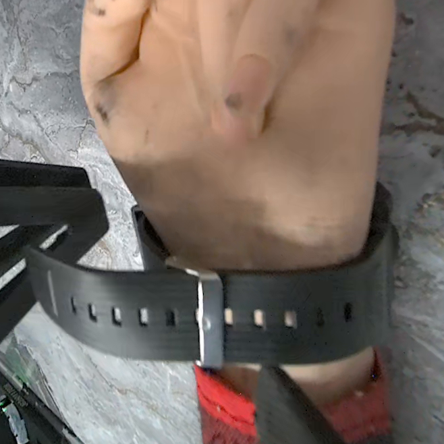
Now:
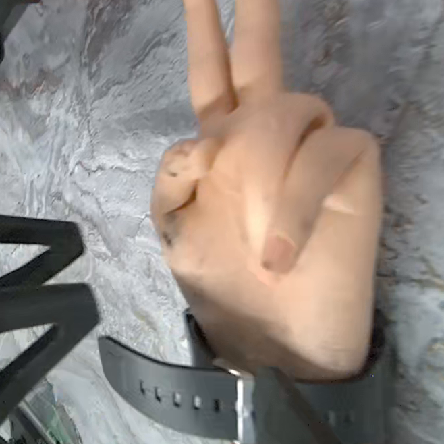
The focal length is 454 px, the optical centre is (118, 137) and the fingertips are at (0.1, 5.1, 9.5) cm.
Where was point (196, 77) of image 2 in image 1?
out of view
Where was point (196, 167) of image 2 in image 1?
out of view
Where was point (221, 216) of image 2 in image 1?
[171, 71]
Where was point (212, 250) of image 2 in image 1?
[161, 117]
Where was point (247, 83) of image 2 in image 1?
out of view
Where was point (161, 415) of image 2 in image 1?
[102, 338]
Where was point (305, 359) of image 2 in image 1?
[287, 244]
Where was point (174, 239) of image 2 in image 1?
[110, 111]
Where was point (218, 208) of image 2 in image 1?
[166, 62]
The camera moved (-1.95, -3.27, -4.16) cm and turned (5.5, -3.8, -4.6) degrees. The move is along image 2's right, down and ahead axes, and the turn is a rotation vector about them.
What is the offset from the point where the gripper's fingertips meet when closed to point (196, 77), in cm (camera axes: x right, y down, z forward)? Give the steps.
Match in image 1: out of view, so can't triangulate
Estimated depth ≈ 19.6 cm
Right of the camera ≈ 3.3 cm
Down from the camera ≈ -2.4 cm
Offset = (right, down, depth) - fingertips = (3.3, -2.4, 19.6) - (0.1, 5.1, 9.5) = (3.2, -7.5, 10.1) cm
Is that point where the fingertips would close? no
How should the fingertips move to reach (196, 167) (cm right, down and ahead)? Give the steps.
Match in image 1: out of view, so can't triangulate
Estimated depth ≈ 16.9 cm
Right of the camera = (x - centre x) * depth / focal length = (196 - 118) * 16.9 / 454 = 2.9 cm
Down from the camera = (y - centre y) * depth / focal length = (167 - 137) * 16.9 / 454 = 1.1 cm
Offset = (right, down, depth) - fingertips = (2.9, 1.1, 16.9) - (0.1, 5.1, 9.5) = (2.8, -4.0, 7.4) cm
Is that point where the fingertips would close? no
